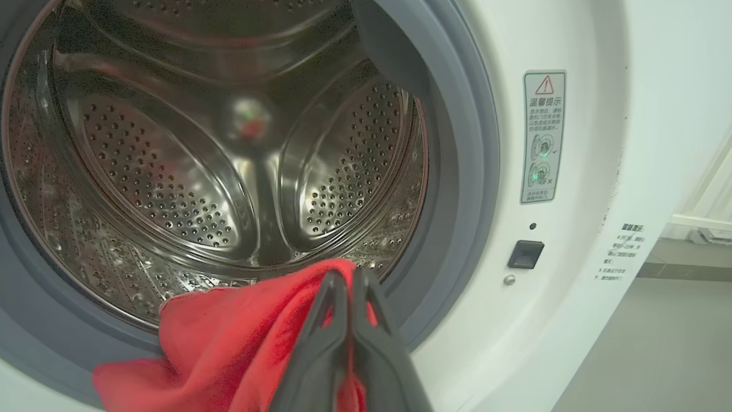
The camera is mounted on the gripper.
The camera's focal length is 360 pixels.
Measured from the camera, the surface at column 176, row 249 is 56.8cm away.
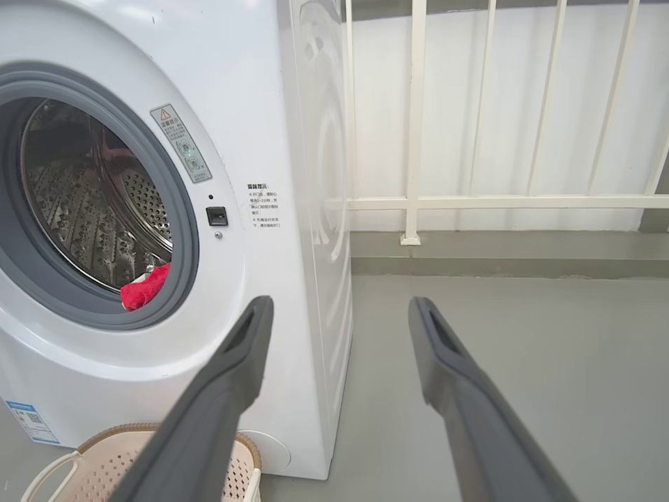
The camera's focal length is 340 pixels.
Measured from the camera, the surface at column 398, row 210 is 135.7cm away.
